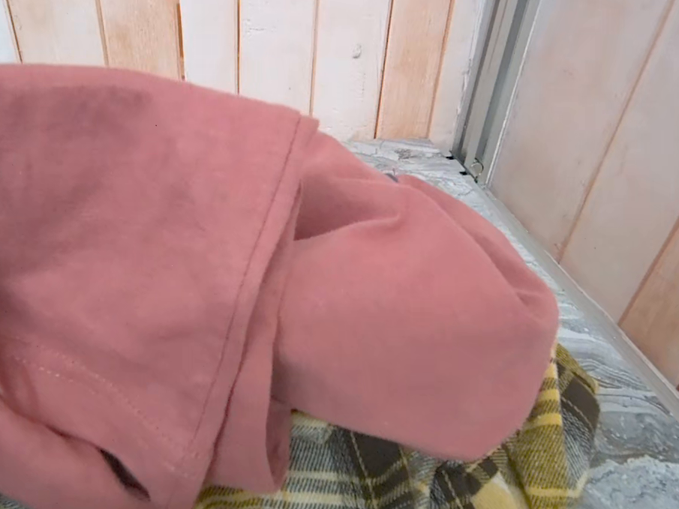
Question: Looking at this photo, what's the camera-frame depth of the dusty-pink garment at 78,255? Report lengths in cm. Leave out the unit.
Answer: 12.0

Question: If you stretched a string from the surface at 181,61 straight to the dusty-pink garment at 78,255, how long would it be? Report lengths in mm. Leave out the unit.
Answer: 341

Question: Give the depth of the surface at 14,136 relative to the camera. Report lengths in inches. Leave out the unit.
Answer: 4.1

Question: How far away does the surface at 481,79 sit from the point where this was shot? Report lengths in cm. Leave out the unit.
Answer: 46.3

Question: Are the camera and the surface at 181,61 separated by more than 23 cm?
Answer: Yes.

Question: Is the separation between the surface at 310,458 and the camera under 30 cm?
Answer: Yes.

